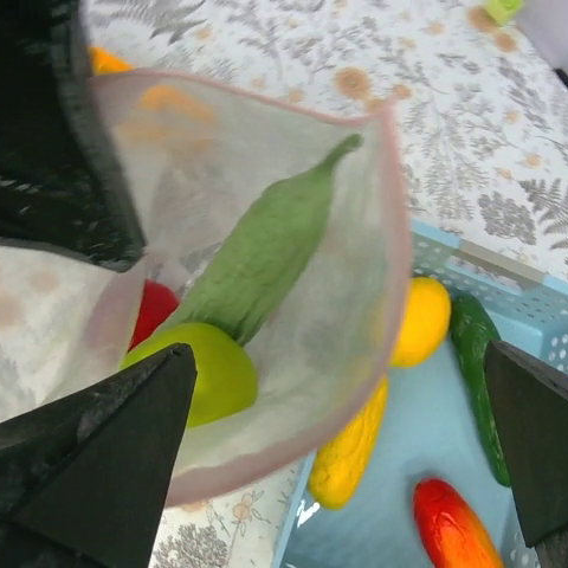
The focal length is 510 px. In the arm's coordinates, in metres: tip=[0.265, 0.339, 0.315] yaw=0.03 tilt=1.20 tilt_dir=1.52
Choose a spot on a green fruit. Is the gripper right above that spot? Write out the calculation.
Green fruit: pixel (226, 389)
Going straight down, the gripper lands at: (272, 421)
Offset right in the image ~ -0.035 m
Offset up in the image ~ 0.003 m
Image right, in the arm's axes = (cos(yaw), sin(yaw)) = (cos(0.03), sin(0.03)) = (1.000, 0.030)
Image up, in the arm's axes = (-sin(yaw), cos(yaw)) = (-0.030, 1.000)
Move = offset right * image right + offset up * image up = -0.035 * (1.000, 0.030) + 0.003 * (-0.030, 1.000) = (-0.035, 0.002) m
New position = tip + move = (0.265, 0.339) + (-0.035, 0.002) = (0.230, 0.341) m
Distance to move = sqrt((-0.035)**2 + 0.002**2) = 0.035 m
Lined up (within 0.02 m)? 0.035 >= 0.02, so no
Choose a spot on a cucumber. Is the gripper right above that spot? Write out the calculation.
Cucumber: pixel (473, 331)
Going straight down, the gripper lands at: (272, 421)
Offset right in the image ~ 0.172 m
Offset up in the image ~ 0.075 m
Image right, in the arm's axes = (cos(yaw), sin(yaw)) = (cos(0.03), sin(0.03)) = (1.000, 0.030)
Image up, in the arm's axes = (-sin(yaw), cos(yaw)) = (-0.030, 1.000)
Move = offset right * image right + offset up * image up = 0.172 * (1.000, 0.030) + 0.075 * (-0.030, 1.000) = (0.170, 0.080) m
New position = tip + move = (0.265, 0.339) + (0.170, 0.080) = (0.435, 0.419) m
Distance to move = sqrt(0.170**2 + 0.080**2) = 0.188 m
Lined up (within 0.02 m)? 0.188 >= 0.02, so no
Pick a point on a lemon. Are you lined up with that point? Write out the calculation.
Lemon: pixel (428, 301)
Going straight down, the gripper lands at: (272, 421)
Offset right in the image ~ 0.126 m
Offset up in the image ~ 0.096 m
Image right, in the arm's axes = (cos(yaw), sin(yaw)) = (cos(0.03), sin(0.03)) = (1.000, 0.030)
Image up, in the arm's axes = (-sin(yaw), cos(yaw)) = (-0.030, 1.000)
Move = offset right * image right + offset up * image up = 0.126 * (1.000, 0.030) + 0.096 * (-0.030, 1.000) = (0.123, 0.100) m
New position = tip + move = (0.265, 0.339) + (0.123, 0.100) = (0.388, 0.439) m
Distance to move = sqrt(0.123**2 + 0.100**2) = 0.159 m
Lined up (within 0.02 m)? 0.159 >= 0.02, so no
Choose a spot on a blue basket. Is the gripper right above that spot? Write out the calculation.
Blue basket: pixel (547, 314)
Going straight down, the gripper lands at: (272, 421)
Offset right in the image ~ 0.250 m
Offset up in the image ~ 0.097 m
Image right, in the arm's axes = (cos(yaw), sin(yaw)) = (cos(0.03), sin(0.03)) = (1.000, 0.030)
Image up, in the arm's axes = (-sin(yaw), cos(yaw)) = (-0.030, 1.000)
Move = offset right * image right + offset up * image up = 0.250 * (1.000, 0.030) + 0.097 * (-0.030, 1.000) = (0.247, 0.105) m
New position = tip + move = (0.265, 0.339) + (0.247, 0.105) = (0.512, 0.444) m
Distance to move = sqrt(0.247**2 + 0.105**2) = 0.268 m
Lined up (within 0.02 m)? 0.268 >= 0.02, so no
